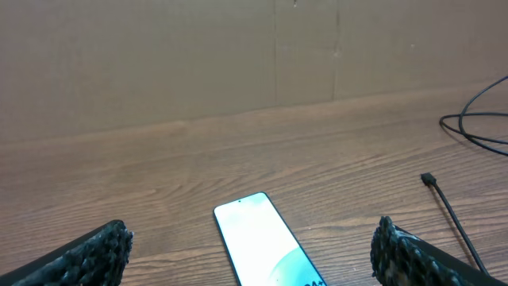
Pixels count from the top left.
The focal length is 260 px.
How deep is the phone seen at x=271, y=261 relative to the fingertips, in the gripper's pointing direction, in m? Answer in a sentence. In the pointing direction, the distance still to close between the jaws and the phone is 0.113 meters.
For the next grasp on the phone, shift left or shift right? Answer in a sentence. The phone is positioned to the gripper's right.
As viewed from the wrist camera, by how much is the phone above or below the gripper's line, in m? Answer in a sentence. The up/down offset of the phone from the tool axis, in the gripper frame, is 0.153 meters down.
